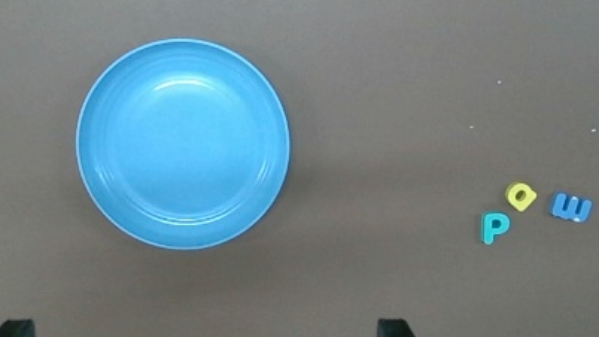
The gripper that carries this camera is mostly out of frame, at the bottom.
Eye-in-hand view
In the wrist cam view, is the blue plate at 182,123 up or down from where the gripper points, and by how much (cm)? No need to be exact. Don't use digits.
up by two centimetres

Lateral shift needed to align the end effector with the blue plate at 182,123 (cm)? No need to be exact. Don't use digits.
left by five centimetres

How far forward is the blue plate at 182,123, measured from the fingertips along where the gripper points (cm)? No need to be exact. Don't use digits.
thirty-nine centimetres

